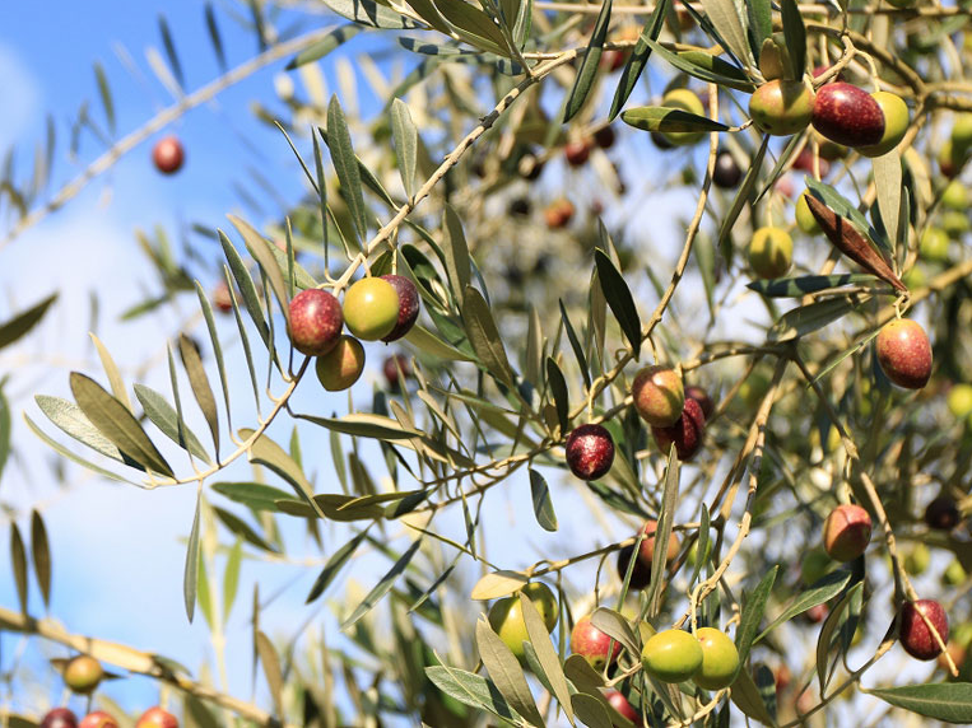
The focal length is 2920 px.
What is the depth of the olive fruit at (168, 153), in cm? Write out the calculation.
Endpoints: (169, 135), (169, 176)
Real span ≈ 4.1 cm
Span in the image = 176 - 135 = 41 px
Distance = focal length · real span / span in the image = 2920 · 4.1 / 41 = 292.0 cm
